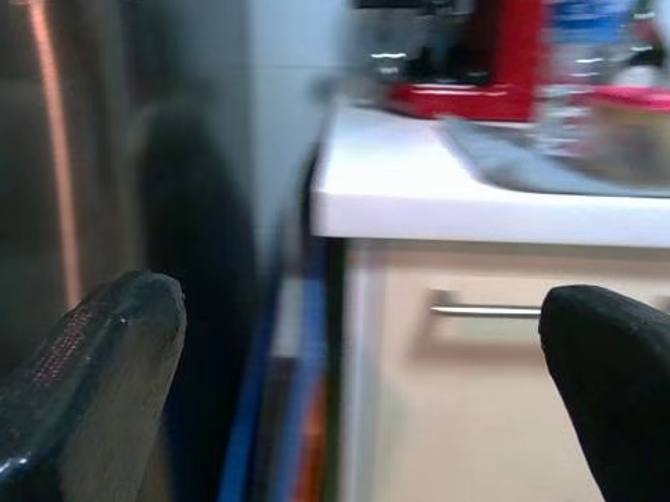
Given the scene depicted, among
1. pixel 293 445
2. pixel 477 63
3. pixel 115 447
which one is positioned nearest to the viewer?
pixel 115 447

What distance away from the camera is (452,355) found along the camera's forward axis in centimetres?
47.6

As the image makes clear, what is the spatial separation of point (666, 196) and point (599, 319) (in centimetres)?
40.0

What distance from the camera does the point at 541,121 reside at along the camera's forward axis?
20.46 inches

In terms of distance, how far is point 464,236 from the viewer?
427mm

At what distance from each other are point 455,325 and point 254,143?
53.5 cm

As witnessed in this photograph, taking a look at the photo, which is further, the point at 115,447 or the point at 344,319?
the point at 344,319

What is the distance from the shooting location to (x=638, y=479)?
7.6 cm

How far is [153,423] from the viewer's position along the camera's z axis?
89 mm

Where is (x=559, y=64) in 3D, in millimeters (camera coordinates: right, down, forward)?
(197, -164, 498)

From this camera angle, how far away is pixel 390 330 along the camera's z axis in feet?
1.539

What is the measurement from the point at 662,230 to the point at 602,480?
39.2 centimetres

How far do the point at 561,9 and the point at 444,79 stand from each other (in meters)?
0.298

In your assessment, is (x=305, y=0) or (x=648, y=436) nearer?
(x=648, y=436)

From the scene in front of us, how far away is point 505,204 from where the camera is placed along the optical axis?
418 mm

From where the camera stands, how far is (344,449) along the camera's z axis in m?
0.523

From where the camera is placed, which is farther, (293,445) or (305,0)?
(305,0)

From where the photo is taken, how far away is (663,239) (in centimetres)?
42.0

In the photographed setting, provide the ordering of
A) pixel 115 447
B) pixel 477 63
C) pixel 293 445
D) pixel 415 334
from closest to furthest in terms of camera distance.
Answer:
pixel 115 447, pixel 293 445, pixel 415 334, pixel 477 63

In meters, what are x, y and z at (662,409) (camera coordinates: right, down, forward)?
(0.041, 0.020, 0.071)

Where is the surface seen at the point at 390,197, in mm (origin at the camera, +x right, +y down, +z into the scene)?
(41, -40, 421)

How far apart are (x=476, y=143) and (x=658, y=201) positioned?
0.612 feet
